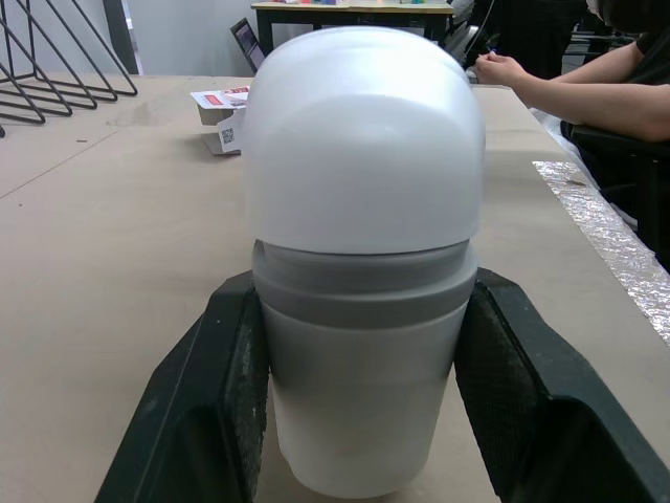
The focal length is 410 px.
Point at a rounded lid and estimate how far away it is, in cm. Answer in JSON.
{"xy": [363, 146], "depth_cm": 6.1}
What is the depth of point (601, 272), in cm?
20.1
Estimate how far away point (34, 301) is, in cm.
17.7
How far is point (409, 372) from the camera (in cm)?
7.6
